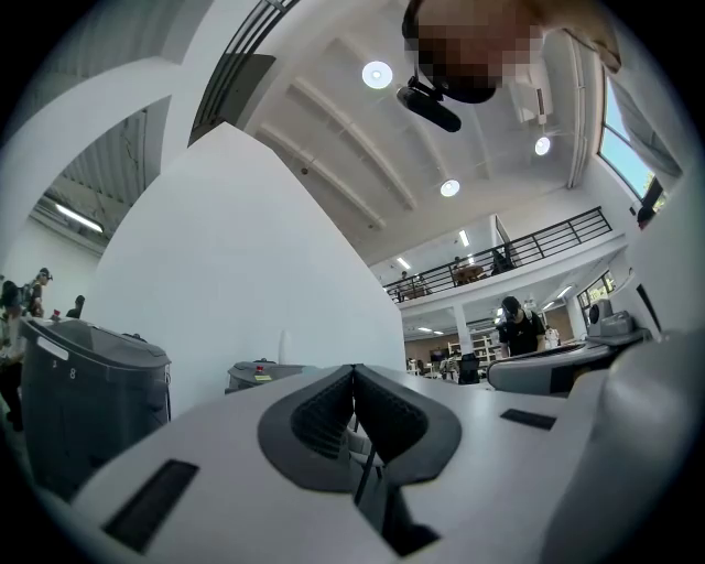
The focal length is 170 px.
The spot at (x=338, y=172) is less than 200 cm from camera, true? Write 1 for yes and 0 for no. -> 0
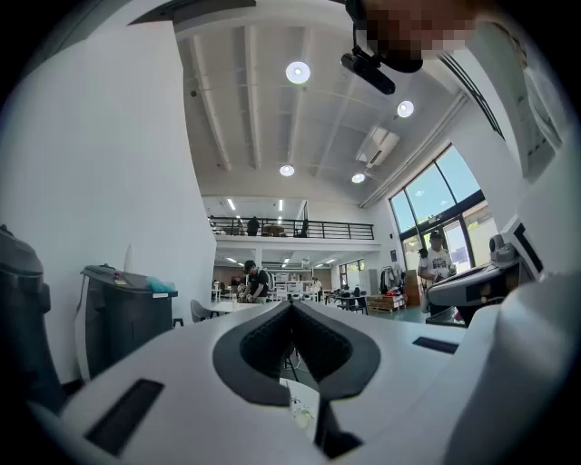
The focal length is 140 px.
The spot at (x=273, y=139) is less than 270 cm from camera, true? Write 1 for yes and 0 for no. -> 0
